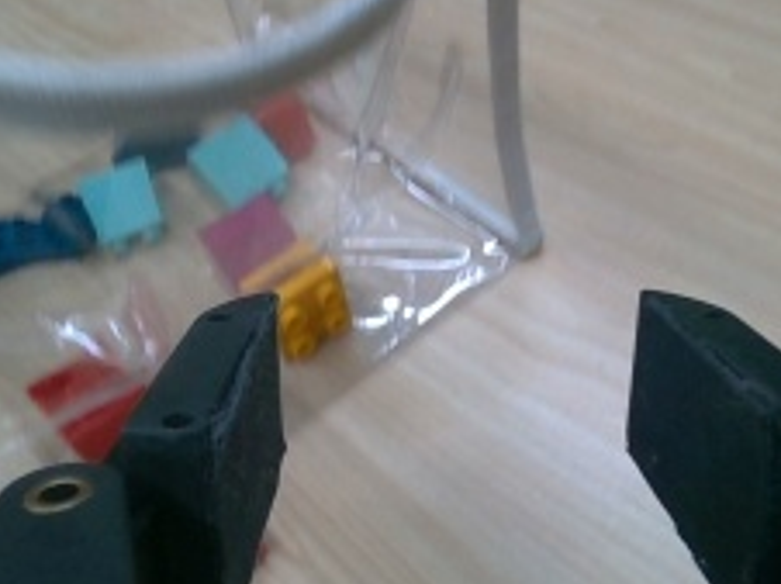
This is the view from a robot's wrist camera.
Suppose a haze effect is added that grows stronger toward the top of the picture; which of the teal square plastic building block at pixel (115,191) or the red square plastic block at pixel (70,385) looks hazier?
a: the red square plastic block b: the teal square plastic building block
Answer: b
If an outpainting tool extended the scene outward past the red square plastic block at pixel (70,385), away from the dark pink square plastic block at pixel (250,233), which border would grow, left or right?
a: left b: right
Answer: a
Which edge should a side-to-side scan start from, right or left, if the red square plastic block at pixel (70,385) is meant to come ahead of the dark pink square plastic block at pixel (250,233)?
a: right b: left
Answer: b
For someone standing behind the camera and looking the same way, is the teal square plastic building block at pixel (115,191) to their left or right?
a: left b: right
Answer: a
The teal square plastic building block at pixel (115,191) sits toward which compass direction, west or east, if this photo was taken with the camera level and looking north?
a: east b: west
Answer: b
